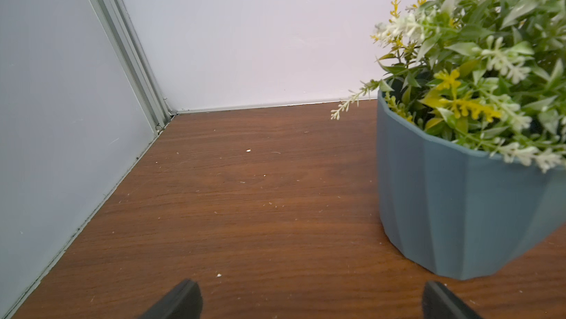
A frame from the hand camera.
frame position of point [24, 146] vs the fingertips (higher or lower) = higher
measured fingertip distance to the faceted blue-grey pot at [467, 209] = 100 millimetres
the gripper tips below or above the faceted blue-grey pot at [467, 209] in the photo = below
